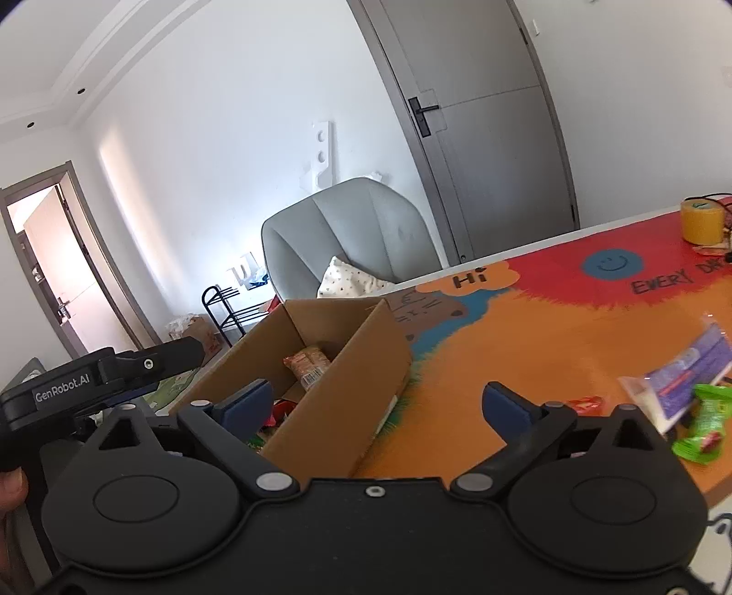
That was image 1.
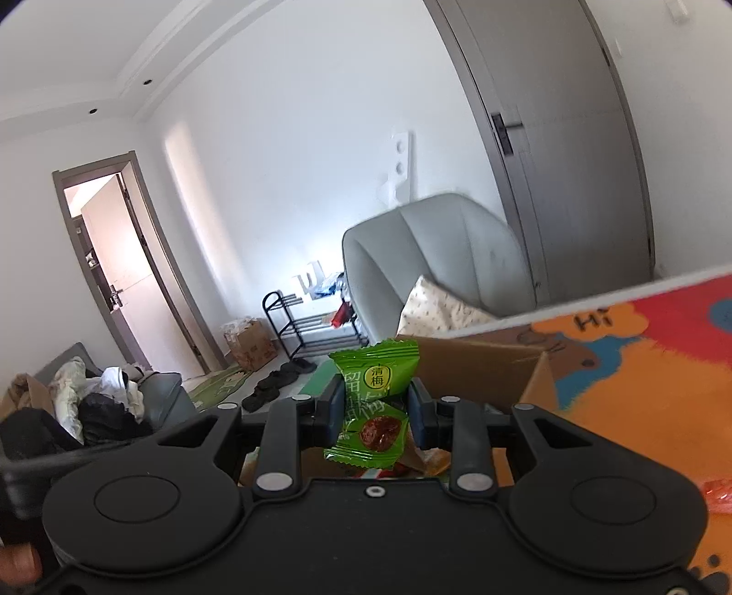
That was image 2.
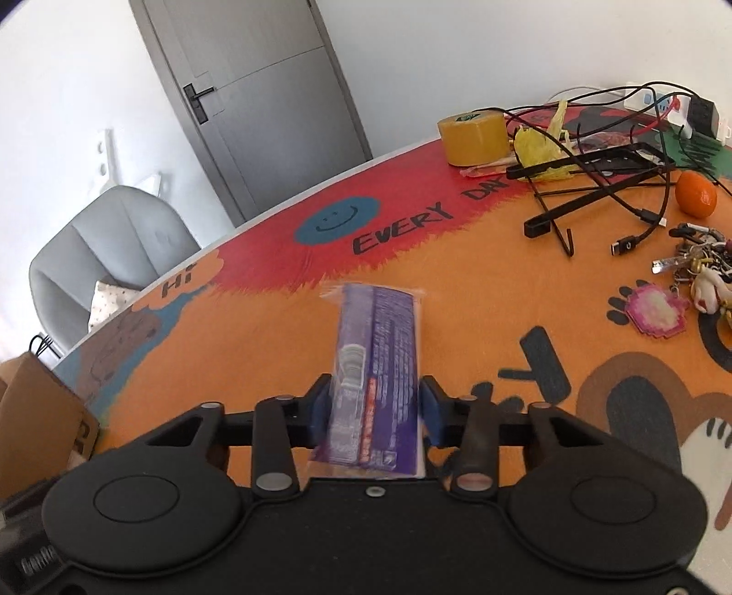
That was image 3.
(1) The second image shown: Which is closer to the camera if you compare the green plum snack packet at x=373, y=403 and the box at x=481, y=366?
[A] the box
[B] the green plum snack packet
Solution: B
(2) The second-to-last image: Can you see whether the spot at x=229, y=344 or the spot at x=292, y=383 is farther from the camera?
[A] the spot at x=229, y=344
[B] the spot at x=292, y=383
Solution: A
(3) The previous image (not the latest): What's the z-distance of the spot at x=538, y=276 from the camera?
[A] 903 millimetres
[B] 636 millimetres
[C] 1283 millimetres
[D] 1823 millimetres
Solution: D
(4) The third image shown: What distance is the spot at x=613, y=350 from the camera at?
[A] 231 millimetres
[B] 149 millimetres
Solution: B
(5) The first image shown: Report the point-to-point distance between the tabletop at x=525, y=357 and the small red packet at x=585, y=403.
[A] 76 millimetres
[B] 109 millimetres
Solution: B
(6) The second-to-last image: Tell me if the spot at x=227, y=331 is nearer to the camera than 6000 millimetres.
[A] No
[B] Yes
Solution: B
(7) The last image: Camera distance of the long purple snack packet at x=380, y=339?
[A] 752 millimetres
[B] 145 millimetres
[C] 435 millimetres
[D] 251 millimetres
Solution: B
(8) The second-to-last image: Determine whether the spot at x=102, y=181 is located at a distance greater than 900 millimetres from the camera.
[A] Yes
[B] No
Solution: A
